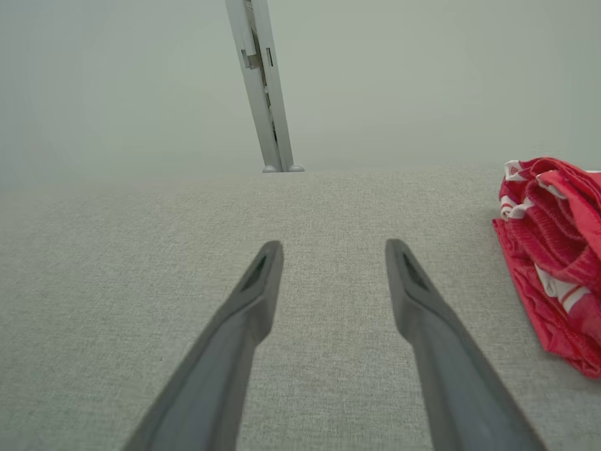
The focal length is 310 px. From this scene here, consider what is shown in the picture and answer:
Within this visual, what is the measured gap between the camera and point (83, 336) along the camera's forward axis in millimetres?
252

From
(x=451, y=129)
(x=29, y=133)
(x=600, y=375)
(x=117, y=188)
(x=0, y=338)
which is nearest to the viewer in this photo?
(x=600, y=375)

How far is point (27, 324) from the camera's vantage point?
27.4 cm

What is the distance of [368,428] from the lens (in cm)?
17.3

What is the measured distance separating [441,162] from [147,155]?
743mm

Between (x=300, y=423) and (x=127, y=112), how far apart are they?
82.5 cm

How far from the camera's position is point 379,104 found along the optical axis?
663 mm

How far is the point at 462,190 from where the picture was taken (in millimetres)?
350

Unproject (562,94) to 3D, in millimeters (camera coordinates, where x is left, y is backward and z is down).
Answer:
(-537, -588, -269)

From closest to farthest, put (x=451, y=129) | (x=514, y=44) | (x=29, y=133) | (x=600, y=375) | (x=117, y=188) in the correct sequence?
(x=600, y=375) < (x=117, y=188) < (x=514, y=44) < (x=451, y=129) < (x=29, y=133)

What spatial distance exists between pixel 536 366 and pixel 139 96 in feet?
2.84

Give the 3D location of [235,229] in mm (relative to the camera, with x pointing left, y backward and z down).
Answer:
(70, -338, 4)

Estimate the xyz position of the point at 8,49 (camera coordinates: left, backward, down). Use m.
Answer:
(0.682, -0.728, -0.411)

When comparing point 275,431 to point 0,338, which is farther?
point 0,338

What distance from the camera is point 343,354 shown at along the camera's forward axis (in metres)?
0.21

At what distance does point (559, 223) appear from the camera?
206 millimetres

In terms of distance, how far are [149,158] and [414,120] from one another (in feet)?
2.21

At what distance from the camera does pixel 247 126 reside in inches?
29.40

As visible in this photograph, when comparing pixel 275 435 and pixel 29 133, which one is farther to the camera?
pixel 29 133

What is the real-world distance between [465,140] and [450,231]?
1.603ft

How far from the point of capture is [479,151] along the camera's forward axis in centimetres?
68.4
